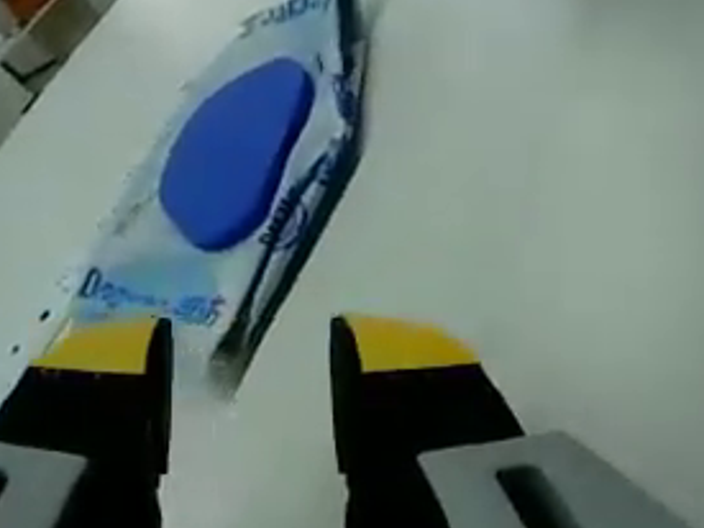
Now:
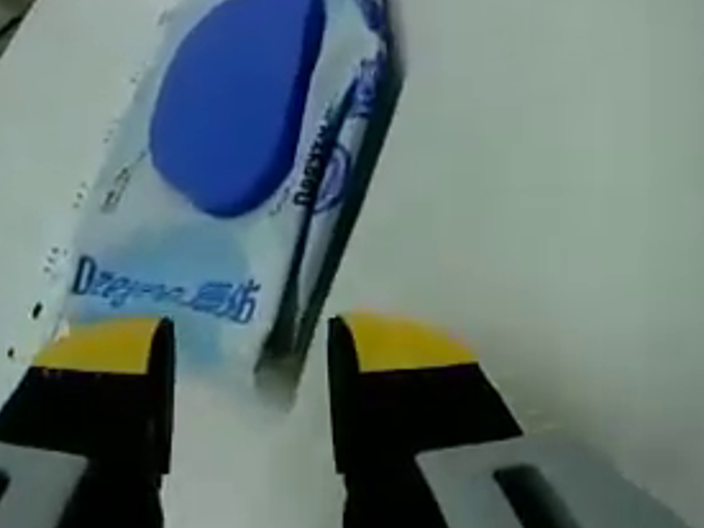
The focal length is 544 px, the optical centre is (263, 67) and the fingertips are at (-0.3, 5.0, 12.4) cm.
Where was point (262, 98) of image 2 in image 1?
[252, 160]
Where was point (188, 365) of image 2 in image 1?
[181, 365]
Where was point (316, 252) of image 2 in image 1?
[271, 280]
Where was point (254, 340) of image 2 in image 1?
[213, 339]
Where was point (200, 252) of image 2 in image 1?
[186, 273]
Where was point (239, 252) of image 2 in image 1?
[213, 276]
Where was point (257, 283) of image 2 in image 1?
[222, 299]
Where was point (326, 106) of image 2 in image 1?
[298, 171]
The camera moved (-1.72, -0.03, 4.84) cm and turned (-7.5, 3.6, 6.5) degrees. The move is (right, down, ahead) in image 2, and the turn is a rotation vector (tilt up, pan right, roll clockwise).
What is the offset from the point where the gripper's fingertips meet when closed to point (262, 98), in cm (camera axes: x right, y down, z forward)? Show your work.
In image 1: (252, 160)
Lens distortion: small
With the camera's turn undone = (252, 160) rotated by (7.5, -3.6, -6.5) degrees = (225, 91)
Disparity in x = 225 - 262 = -37 px
Pixels from centre = 225 - 263 = -38 px
Depth = (focal length * move right - pixels from centre * move ahead) / disparity = (544 * (-1.72) - (-38) * 4.84) / (-37) = (-935.68 - (-183.92)) / (-37) = -751.76 / (-37) = 20.3 cm
Right of the camera = (x - centre x) * depth / focal length = (262 - 263) * 20.3 / 544 = 0.0 cm
Down from the camera = (y - centre y) * depth / focal length = (98 - 67) * 20.3 / 544 = 1.2 cm
From the fingertips = (right, down, depth) - fingertips = (0.0, 1.2, 20.3) - (-0.3, 5.0, 12.4) = (0.3, -3.8, 7.9) cm
Between the fingers? no
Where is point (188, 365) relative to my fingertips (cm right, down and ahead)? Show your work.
In image 1: (181, 365)
Lens distortion: too large to triangulate
Estimated depth: about 15.5 cm
Right of the camera: about -2.4 cm
Down from the camera: about 9.6 cm
From the fingertips = (right, down, depth) - fingertips = (-2.4, 9.6, 15.5) - (-0.3, 5.0, 12.4) = (-2.1, 4.6, 3.1) cm
Between the fingers? no
